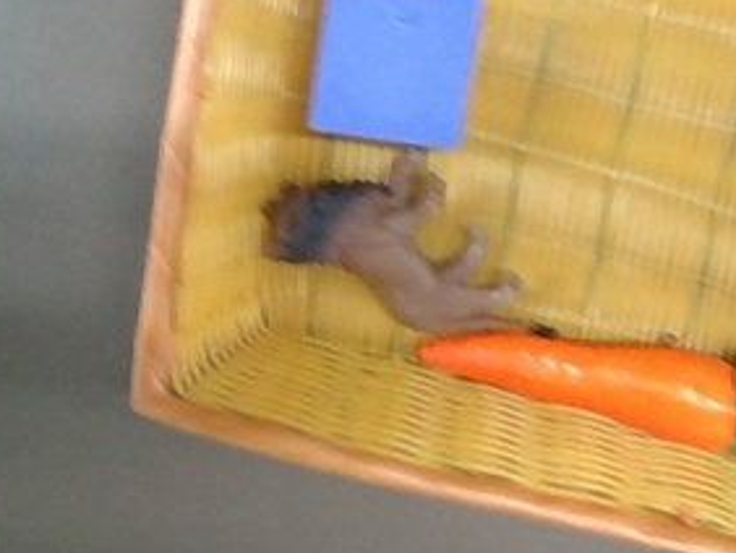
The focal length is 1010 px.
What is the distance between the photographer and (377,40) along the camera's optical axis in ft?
1.267

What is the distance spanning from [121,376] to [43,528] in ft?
0.276

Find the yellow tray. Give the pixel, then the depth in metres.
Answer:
[677, 525], 0.411 metres

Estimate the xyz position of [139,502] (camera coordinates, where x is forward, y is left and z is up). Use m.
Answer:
(0.489, 0.106, -0.106)

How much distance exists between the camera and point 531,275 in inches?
17.96

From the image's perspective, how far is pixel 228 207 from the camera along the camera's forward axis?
432 millimetres

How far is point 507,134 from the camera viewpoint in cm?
44.7

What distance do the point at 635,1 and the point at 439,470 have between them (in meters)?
0.219

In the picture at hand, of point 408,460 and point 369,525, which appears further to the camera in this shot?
point 369,525

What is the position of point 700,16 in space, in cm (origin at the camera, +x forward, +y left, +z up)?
(43.0, -14.6, 11.4)

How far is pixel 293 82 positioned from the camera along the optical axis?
1.467ft

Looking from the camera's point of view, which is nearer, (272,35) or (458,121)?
(458,121)

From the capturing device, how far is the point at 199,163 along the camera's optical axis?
0.405 m

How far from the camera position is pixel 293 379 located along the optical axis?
44.1 centimetres

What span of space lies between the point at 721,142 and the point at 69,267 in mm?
302

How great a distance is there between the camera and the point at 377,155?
454 millimetres

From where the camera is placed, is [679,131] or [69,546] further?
[69,546]

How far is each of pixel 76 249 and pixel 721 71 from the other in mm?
302
